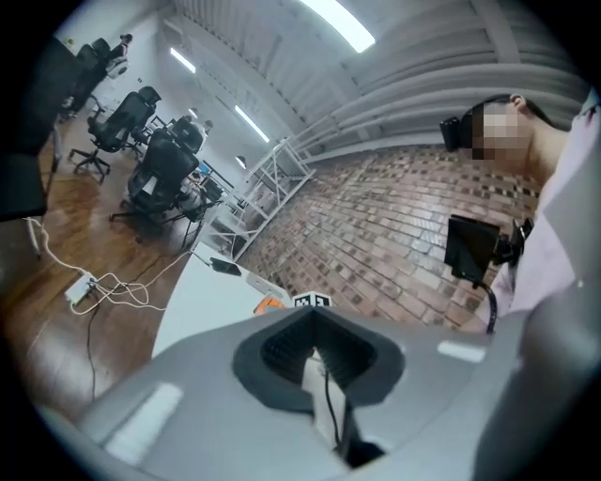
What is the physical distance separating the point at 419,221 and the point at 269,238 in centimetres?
134.7

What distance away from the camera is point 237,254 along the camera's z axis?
1.745m

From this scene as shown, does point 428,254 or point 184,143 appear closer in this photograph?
point 428,254

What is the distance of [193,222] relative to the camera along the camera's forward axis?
55.72 inches

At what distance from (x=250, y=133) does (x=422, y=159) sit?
4.151 metres

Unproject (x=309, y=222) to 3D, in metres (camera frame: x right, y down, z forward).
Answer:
(0.051, -0.151, 1.242)

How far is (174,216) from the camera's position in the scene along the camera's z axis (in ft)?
4.998

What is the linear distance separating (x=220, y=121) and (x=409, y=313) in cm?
502.0

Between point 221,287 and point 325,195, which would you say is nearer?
point 221,287

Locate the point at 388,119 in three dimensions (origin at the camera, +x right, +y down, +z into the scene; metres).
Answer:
(0.873, -1.237, 1.074)

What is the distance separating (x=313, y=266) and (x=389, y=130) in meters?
1.809

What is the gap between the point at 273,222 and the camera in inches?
68.46

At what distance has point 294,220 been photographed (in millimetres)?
1437

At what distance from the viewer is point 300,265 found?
0.963 metres

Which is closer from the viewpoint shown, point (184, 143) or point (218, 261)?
point (218, 261)

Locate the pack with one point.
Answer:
(267, 303)

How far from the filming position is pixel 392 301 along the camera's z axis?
49.4 cm

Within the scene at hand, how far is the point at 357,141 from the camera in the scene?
1810mm
